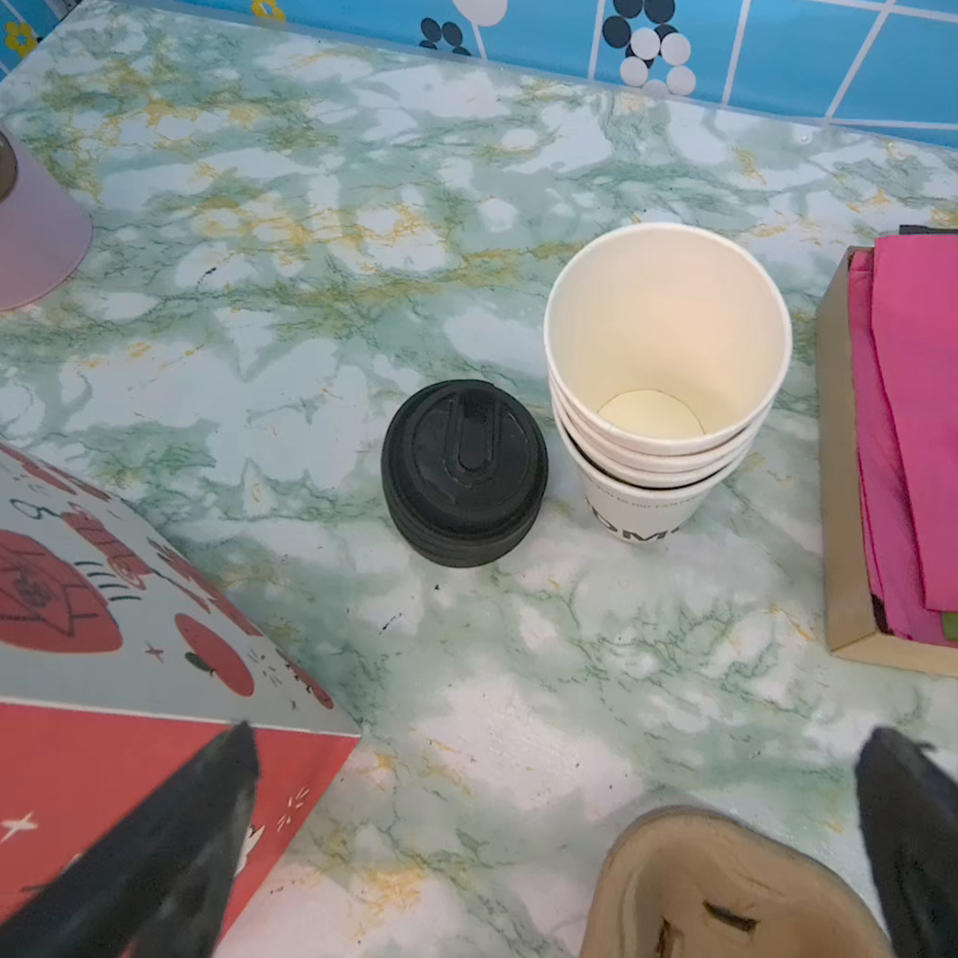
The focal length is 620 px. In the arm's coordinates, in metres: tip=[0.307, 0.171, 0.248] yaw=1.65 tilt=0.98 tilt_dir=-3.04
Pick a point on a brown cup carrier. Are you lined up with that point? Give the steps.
Brown cup carrier: pixel (716, 903)
Spot straight below the gripper: (570, 774)
Error right in the image ~ 0.059 m
Error up in the image ~ -0.045 m
Image right, in the arm's axes = (cos(yaw), sin(yaw)) = (cos(1.65), sin(1.65)) = (-0.079, 0.997)
Image up, in the arm's axes = (-sin(yaw), cos(yaw)) = (-0.997, -0.079)
Move = error right * image right + error up * image up = 0.059 * (-0.079, 0.997) + (-0.045) * (-0.997, -0.079) = (0.040, 0.062) m
Target = tip + move = (0.307, 0.171) + (0.040, 0.062) = (0.347, 0.233) m
Length of the move = sqrt(0.040**2 + 0.062**2) = 0.074 m
Lined up (within 0.02 m)? 0.074 >= 0.02, so no
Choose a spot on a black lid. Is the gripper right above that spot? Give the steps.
Black lid: pixel (463, 456)
Spot straight below the gripper: (570, 774)
Error right in the image ~ -0.051 m
Error up in the image ~ 0.133 m
Image right, in the arm's axes = (cos(yaw), sin(yaw)) = (cos(1.65), sin(1.65)) = (-0.079, 0.997)
Image up, in the arm's axes = (-sin(yaw), cos(yaw)) = (-0.997, -0.079)
Move = error right * image right + error up * image up = -0.051 * (-0.079, 0.997) + 0.133 * (-0.997, -0.079) = (-0.129, -0.061) m
Target = tip + move = (0.307, 0.171) + (-0.129, -0.061) = (0.178, 0.110) m
Length of the move = sqrt((-0.129)**2 + (-0.061)**2) = 0.143 m
Lined up (within 0.02 m)? 0.143 >= 0.02, so no
